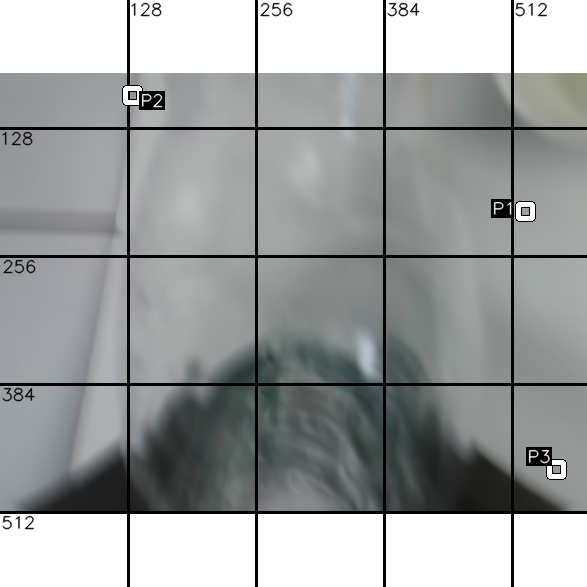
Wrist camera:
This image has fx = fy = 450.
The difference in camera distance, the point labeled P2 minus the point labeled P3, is 18.9 centimetres.
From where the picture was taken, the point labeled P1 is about 20.4 centimetres away.
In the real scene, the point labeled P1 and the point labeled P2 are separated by 32.9 centimetres, point to point.
